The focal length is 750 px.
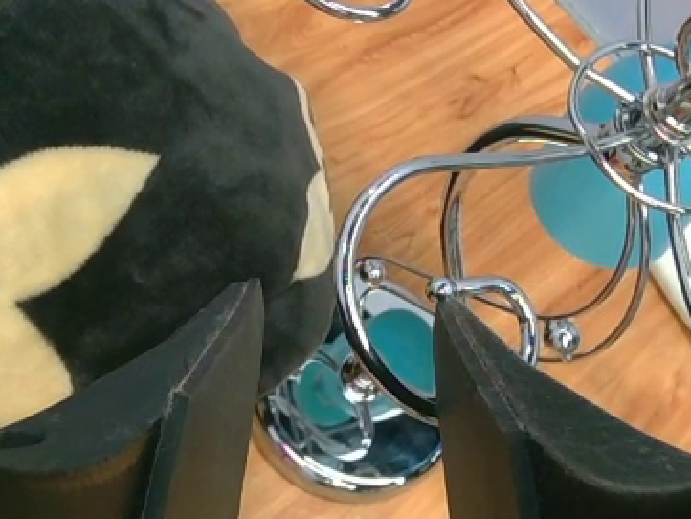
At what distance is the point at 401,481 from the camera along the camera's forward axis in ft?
1.518

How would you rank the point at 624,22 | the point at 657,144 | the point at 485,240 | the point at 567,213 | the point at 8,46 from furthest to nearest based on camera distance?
1. the point at 624,22
2. the point at 485,240
3. the point at 567,213
4. the point at 8,46
5. the point at 657,144

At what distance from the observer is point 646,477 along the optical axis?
0.066 meters

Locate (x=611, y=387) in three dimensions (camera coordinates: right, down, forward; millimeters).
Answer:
(194, 93, 550)

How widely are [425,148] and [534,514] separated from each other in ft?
1.749

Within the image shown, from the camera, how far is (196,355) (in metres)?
0.106

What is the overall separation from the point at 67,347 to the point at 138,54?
0.382ft

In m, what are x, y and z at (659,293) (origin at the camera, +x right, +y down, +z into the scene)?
(0.250, 0.027, 0.596)

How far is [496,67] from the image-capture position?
2.106 ft

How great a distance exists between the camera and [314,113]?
57.0 cm

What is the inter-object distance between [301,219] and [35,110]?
13.0cm

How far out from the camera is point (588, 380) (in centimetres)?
54.7

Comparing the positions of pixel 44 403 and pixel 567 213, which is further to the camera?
pixel 567 213

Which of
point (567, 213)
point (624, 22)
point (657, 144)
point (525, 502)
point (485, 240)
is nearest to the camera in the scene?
point (525, 502)

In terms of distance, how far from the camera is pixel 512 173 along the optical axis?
601mm

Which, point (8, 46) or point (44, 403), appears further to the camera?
point (44, 403)

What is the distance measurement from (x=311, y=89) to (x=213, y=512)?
503mm

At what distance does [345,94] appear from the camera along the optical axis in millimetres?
585

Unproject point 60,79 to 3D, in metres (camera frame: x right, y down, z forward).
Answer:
(-0.103, -0.065, 0.267)

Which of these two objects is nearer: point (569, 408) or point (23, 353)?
point (569, 408)

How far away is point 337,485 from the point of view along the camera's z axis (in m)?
0.453

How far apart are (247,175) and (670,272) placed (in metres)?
0.403

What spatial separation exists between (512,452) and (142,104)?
9.56 inches
